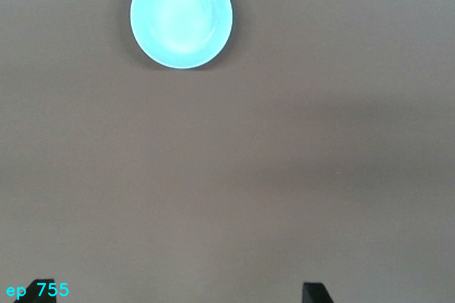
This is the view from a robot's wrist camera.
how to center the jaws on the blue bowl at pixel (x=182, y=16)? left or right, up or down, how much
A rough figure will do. Approximately 1 inch to the left and 7 inches up.
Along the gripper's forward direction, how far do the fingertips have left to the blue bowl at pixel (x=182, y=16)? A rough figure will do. Roughly 15 inches ahead of the tips.
